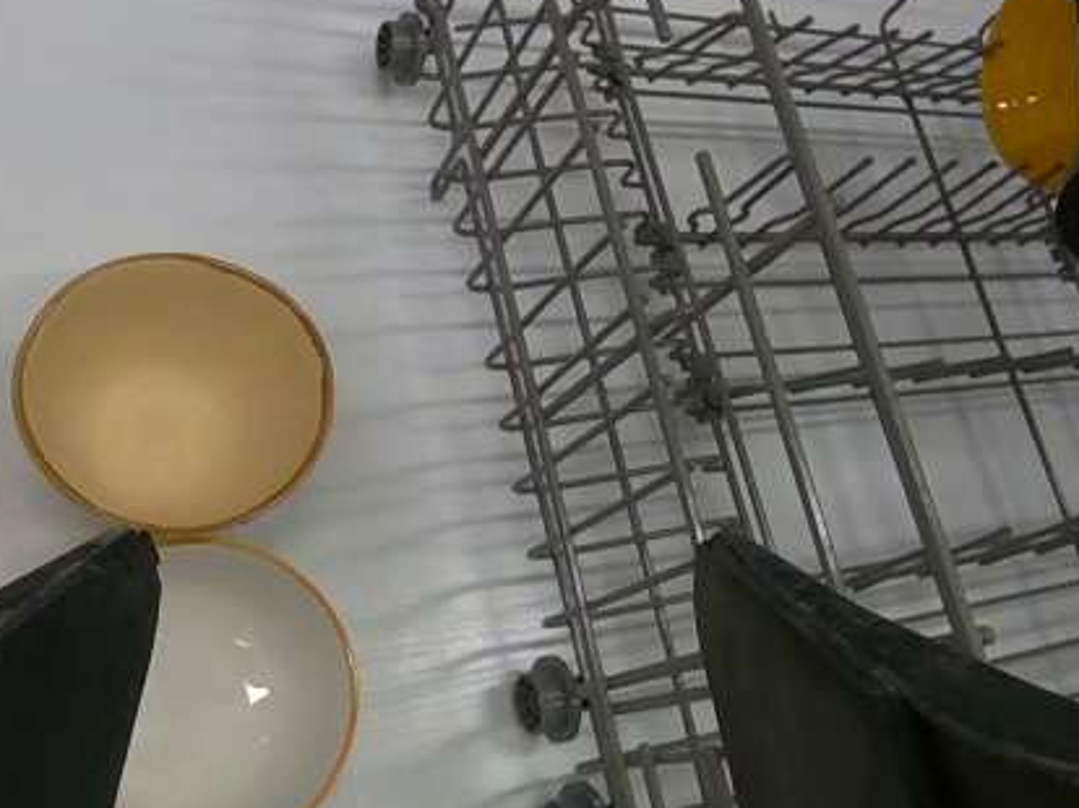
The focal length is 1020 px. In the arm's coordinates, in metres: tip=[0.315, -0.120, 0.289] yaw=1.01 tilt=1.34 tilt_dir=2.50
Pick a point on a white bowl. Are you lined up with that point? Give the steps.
White bowl: pixel (243, 733)
Going straight down, the gripper lands at: (200, 765)
Error right in the picture ≈ 0.015 m
Error up in the picture ≈ 0.013 m
Picture right, in the arm's axes = (cos(yaw), sin(yaw)) = (cos(1.01), sin(1.01)) = (0.532, 0.847)
Picture up, in the arm's axes = (-sin(yaw), cos(yaw)) = (-0.847, 0.532)
Move = error right · picture right + error up · picture up = 0.015 · (0.532, 0.847) + 0.013 · (-0.847, 0.532) = (-0.003, 0.020) m
Target = tip + move = (0.315, -0.120) + (-0.003, 0.020) = (0.312, -0.100) m
Distance to move = √((-0.003)² + 0.020²) = 0.02022 m
Lined up (within 0.02 m)? 0.02022 ≥ 0.02, so no
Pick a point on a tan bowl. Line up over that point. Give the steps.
Tan bowl: pixel (175, 379)
Going straight down, the gripper lands at: (200, 765)
Error right in the picture ≈ -0.028 m
Error up in the picture ≈ 0.150 m
Picture right, in the arm's axes = (cos(yaw), sin(yaw)) = (cos(1.01), sin(1.01)) = (0.532, 0.847)
Picture up, in the arm's axes = (-sin(yaw), cos(yaw)) = (-0.847, 0.532)
Move = error right · picture right + error up · picture up = -0.028 · (0.532, 0.847) + 0.150 · (-0.847, 0.532) = (-0.142, 0.056) m
Target = tip + move = (0.315, -0.120) + (-0.142, 0.056) = (0.173, -0.064) m
Distance to move = √((-0.142)² + 0.056²) = 0.153 m
Lined up already (within 0.02 m)? 0.153 ≥ 0.02, so no
